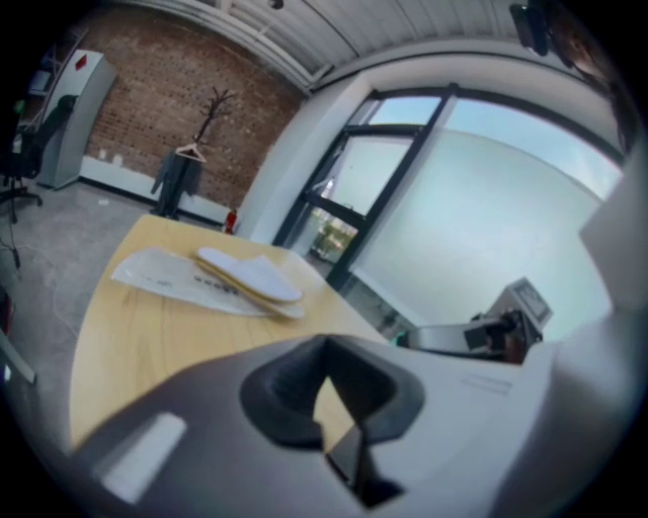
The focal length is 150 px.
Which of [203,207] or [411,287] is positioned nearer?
[411,287]

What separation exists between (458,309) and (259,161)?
9.378ft

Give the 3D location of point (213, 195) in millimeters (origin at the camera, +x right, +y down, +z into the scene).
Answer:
(-1702, -963, 1906)

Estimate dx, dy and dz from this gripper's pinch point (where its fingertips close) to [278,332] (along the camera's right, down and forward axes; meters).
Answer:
(-0.095, 0.085, 0.153)

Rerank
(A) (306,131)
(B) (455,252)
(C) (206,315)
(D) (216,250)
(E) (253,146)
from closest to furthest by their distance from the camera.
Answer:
(C) (206,315) < (D) (216,250) < (B) (455,252) < (A) (306,131) < (E) (253,146)

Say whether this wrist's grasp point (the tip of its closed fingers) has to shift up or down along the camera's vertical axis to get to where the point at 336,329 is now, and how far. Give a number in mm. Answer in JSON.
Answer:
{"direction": "down", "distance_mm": 128}

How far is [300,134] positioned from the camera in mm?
1406

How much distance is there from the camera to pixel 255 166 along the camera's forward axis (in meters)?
2.047

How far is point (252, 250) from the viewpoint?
50.6cm

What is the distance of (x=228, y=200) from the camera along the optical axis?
82.07 inches

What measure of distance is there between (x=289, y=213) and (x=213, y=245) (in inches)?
50.57

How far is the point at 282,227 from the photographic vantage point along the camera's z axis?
1621 mm

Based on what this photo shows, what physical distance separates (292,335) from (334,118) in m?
1.882

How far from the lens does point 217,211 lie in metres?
2.055

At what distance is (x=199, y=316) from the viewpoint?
191mm

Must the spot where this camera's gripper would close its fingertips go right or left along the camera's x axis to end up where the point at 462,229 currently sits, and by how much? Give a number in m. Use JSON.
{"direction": "right", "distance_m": 0.748}

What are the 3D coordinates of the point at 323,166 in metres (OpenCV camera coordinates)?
(-0.019, -0.968, 1.443)

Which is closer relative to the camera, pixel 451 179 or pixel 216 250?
pixel 216 250

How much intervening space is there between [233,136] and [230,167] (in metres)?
0.463

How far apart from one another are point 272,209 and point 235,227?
1.074m

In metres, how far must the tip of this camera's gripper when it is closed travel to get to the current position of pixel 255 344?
0.178

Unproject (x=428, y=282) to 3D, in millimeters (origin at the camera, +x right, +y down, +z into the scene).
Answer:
(572, 132, 743)

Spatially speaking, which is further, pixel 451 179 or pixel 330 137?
pixel 330 137

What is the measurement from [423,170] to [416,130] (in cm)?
34.5

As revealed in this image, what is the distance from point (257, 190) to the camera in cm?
179.4

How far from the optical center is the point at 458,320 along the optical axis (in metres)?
0.598

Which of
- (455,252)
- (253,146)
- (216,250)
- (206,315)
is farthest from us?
(253,146)
